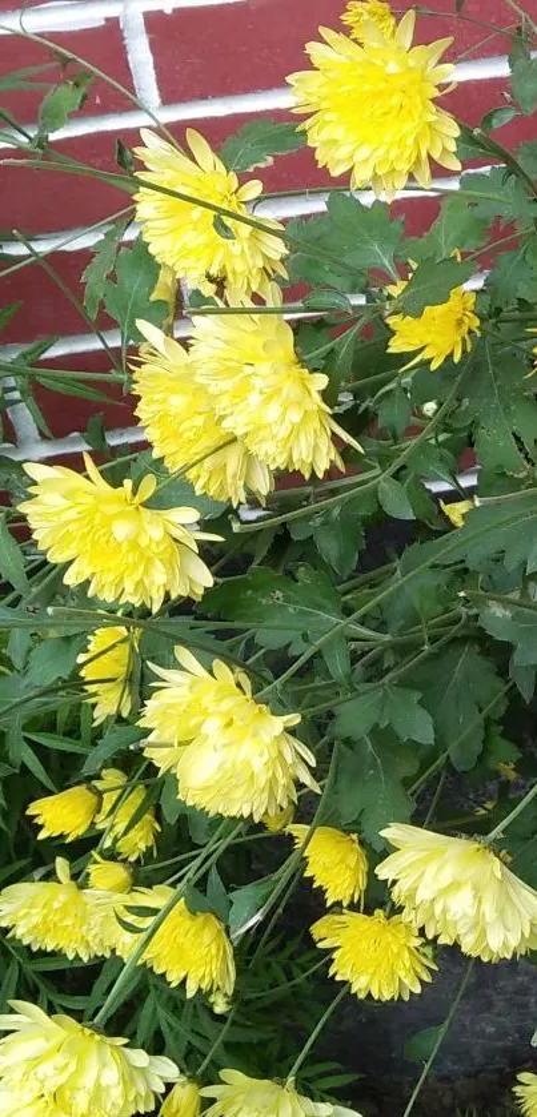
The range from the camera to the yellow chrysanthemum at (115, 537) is 58.3 cm.
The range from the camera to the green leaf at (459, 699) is 73.1 cm.
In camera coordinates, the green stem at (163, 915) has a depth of 60.9 cm.
